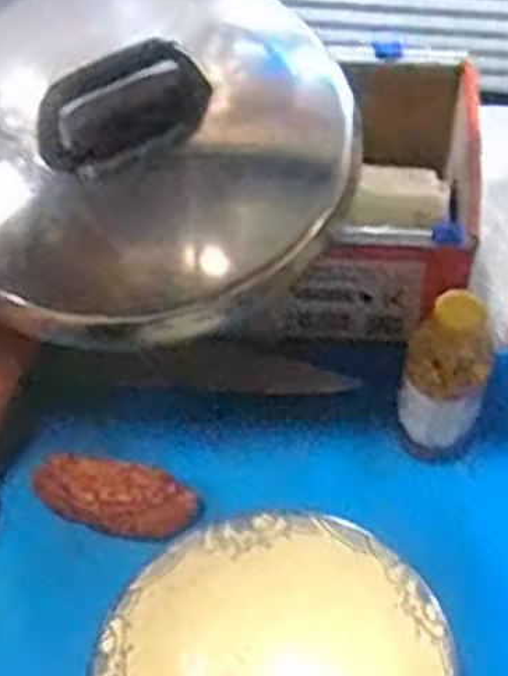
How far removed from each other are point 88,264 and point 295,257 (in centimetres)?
22.2

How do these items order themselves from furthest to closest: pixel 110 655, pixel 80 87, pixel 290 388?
pixel 290 388
pixel 80 87
pixel 110 655

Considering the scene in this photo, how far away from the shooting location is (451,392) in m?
0.62

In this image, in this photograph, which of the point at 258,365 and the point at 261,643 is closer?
the point at 261,643

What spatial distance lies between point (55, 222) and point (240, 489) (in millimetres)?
239

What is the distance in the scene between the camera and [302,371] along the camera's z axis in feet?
2.44

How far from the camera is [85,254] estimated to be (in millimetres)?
795

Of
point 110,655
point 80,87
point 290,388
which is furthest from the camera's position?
point 290,388

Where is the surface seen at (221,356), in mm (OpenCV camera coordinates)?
(-23, 14, 743)

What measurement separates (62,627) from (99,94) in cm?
32.9

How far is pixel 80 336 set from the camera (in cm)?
64.5

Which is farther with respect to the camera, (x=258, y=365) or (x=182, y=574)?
(x=258, y=365)

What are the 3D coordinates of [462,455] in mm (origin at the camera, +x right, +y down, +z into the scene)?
(143, 80, 699)

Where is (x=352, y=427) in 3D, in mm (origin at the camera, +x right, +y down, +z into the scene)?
(69, 62, 720)

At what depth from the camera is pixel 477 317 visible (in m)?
0.59

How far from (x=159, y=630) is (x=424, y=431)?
8.16 inches

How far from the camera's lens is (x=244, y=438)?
2.385 ft

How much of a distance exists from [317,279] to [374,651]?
245 mm

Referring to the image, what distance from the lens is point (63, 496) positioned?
2.208 feet

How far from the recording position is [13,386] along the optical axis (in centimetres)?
68.9

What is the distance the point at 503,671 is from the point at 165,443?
27.5 cm

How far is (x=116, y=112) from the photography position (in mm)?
654

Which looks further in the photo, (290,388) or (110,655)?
(290,388)
